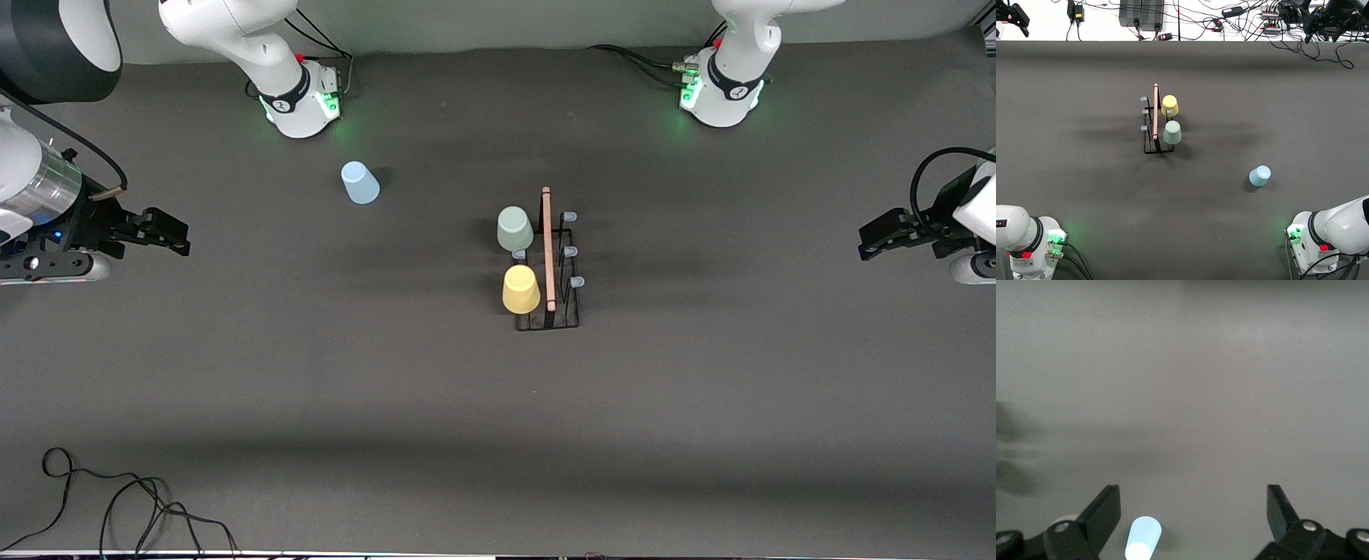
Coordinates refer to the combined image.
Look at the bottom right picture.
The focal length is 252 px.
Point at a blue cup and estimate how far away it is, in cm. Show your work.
Position in the image: (1143, 538)
Edge pixels: (1128, 535), (1157, 544)
Span in the image = √((1157 − 1128)² + (544 − 535)²) = 30 px
True span ≈ 6.8 cm
Depth = focal length × true span / span in the image = 252 × 6.8 / 30 = 57.1 cm
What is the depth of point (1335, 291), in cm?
52.4
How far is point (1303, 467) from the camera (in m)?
0.60
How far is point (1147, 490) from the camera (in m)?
0.60
